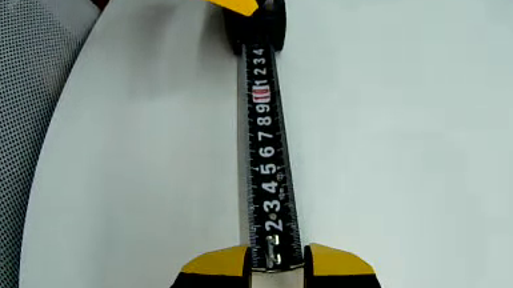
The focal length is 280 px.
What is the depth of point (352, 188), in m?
0.154
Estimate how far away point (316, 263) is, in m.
0.088
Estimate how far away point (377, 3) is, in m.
0.255
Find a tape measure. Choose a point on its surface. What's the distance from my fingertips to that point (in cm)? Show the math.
Where the fingertips would meet: at (287, 234), depth ~ 12.5 cm
Tape measure: at (272, 216), depth ~ 12.0 cm
Ahead = object depth - fingertip depth = 12.0 - 12.5 = -0.5 cm
Right of the fingertips ~ -0.7 cm
Down from the fingertips ~ -1.2 cm
Straight-line distance = sqrt(ahead**2 + right**2 + down**2) = sqrt((-0.5)**2 + (-0.7)**2 + (-1.2)**2) = 1.5 cm
